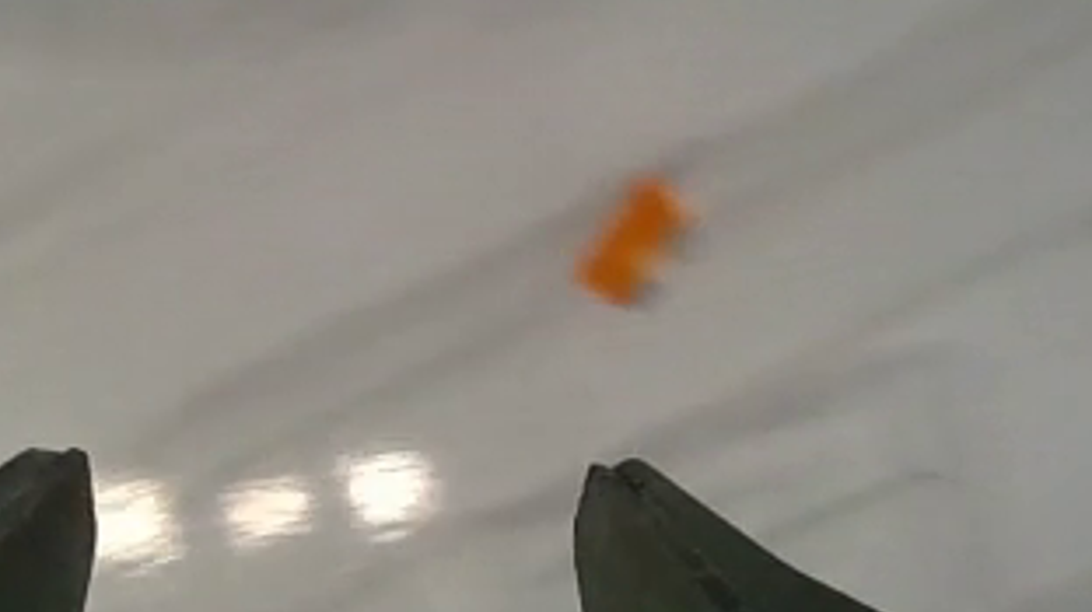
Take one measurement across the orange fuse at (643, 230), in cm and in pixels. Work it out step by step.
Actual size: about 1.9 cm
Endpoints: (601, 294), (671, 189)
Size in pixels = sqrt((671 - 601)^2 + (294 - 189)^2) = 126 px
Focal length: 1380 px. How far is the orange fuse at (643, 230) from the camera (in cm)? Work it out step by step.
Depth = focal length * actual size / size in pixels = 1380 * 1.9 / 126 = 20.8 cm
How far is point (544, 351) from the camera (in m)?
0.218
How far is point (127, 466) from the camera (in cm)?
21.2
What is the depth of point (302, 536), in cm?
22.3
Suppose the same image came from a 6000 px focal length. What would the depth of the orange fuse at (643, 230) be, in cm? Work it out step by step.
Depth = focal length * actual size / size in pixels = 6000 * 1.9 / 126 = 90.5 cm
